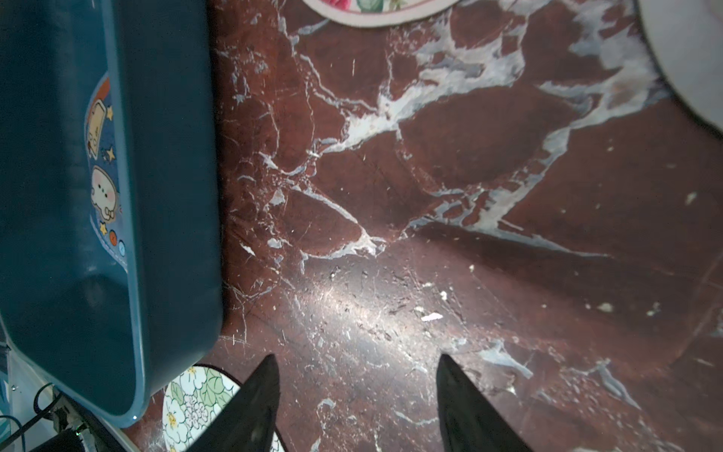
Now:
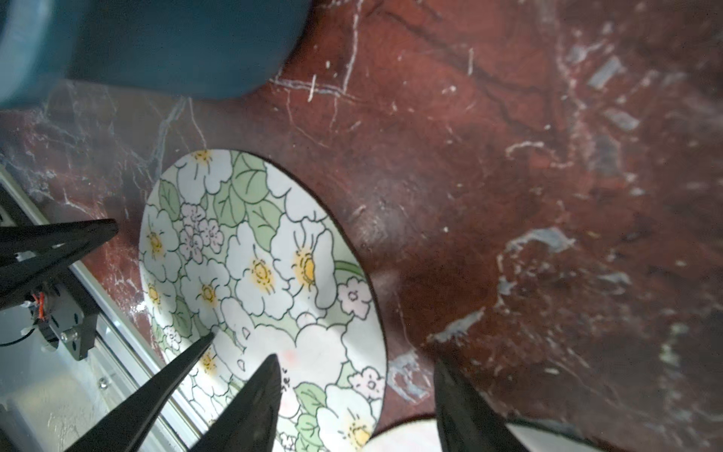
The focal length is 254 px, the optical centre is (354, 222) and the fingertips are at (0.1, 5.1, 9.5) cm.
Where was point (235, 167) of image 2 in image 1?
[207, 376]
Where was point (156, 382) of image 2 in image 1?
out of view
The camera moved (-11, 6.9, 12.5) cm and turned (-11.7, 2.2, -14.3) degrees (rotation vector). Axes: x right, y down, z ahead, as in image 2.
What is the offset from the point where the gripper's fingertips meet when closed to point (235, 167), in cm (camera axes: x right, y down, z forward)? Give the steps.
Same point in image 1: (207, 376)
Lens distortion: small, but non-square pixels can throw off triangulation
Estimated depth ≈ 12.3 cm
Right of the camera ≈ -5.8 cm
Down from the camera ≈ -2.5 cm
From the fingertips = (right, down, depth) - fingertips = (-5.8, -2.5, 12.3) - (0.1, 5.1, 9.5) = (-5.9, -7.6, 2.8) cm
Would closing now pinch that exact spot? no
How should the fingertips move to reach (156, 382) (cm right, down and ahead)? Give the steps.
Same point in image 1: out of view, so can't triangulate
Estimated depth ≈ 11.8 cm
Right of the camera ≈ -9.2 cm
Down from the camera ≈ 7.0 cm
From the fingertips = (right, down, depth) - fingertips = (-9.2, 7.0, 11.8) - (0.1, 5.1, 9.5) = (-9.3, 1.9, 2.3) cm
Would closing now pinch that exact spot? no
